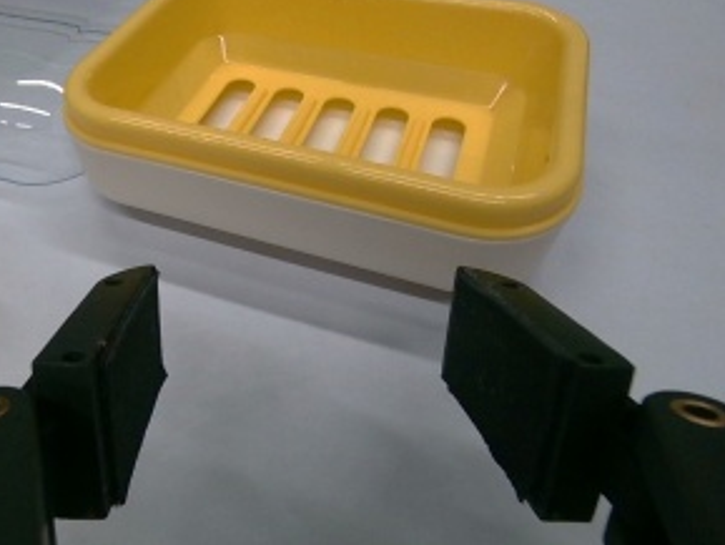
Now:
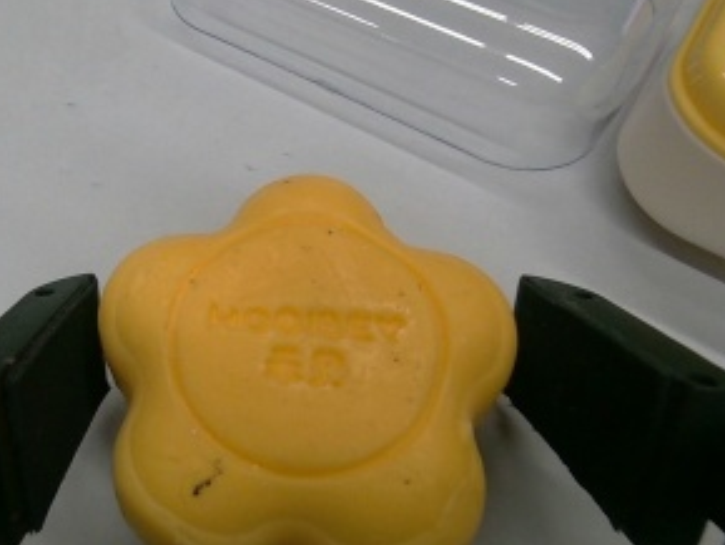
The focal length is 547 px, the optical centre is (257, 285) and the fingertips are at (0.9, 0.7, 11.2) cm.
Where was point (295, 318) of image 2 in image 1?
out of view
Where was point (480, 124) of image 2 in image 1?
[21, 159]
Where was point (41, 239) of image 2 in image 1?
out of view
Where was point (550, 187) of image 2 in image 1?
[66, 191]
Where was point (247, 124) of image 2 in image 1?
out of view
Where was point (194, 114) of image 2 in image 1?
out of view
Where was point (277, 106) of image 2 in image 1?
out of view
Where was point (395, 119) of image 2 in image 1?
out of view
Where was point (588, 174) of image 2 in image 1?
[88, 178]
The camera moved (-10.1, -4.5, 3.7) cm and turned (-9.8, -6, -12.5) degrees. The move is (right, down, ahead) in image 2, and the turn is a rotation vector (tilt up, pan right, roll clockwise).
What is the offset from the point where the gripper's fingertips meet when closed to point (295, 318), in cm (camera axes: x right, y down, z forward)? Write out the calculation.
In image 1: out of view, so can't triangulate
Estimated depth ≈ 7.5 cm
Right of the camera = (x − centre x) × depth ÷ focal length = (295 − 257) × 7.5 ÷ 547 = 0.5 cm
Down from the camera = (y − centre y) × depth ÷ focal length = (318 − 285) × 7.5 ÷ 547 = 0.5 cm
From the fingertips = (right, down, depth) − fingertips = (0.5, 0.5, 7.5) − (0.9, 0.7, 11.2) = (-0.4, -0.2, -3.7) cm
Between the fingers? maybe
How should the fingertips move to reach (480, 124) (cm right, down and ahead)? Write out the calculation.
In image 1: (21, 159)
Lens distortion: small
With the camera's turn undone = (21, 159) rotated by (9.8, 6, 12.5) degrees = (117, 18)
Parallax in x = 117 − 480 = -363 px
Pixels from centre = 117 − 257 = -140 px
Depth = (focal length × move right − pixels from centre × move ahead) ÷ parallax = (547 × (-10.1) − (-140) × 3.7) ÷ (-363) = (-5524.7 − (-518)) ÷ (-363) = -5006.7 ÷ (-363) = 13.8 cm
Right of the camera = (x − centre x) × depth ÷ focal length = (480 − 257) × 13.8 ÷ 547 = 5.6 cm
Down from the camera = (y − centre y) × depth ÷ focal length = (124 − 285) × 13.8 ÷ 547 = -4.1 cm
From the fingertips = (right, down, depth) − fingertips = (5.6, -4.1, 13.8) − (0.9, 0.7, 11.2) = (4.7, -4.8, 2.6) cm
Between the fingers? no
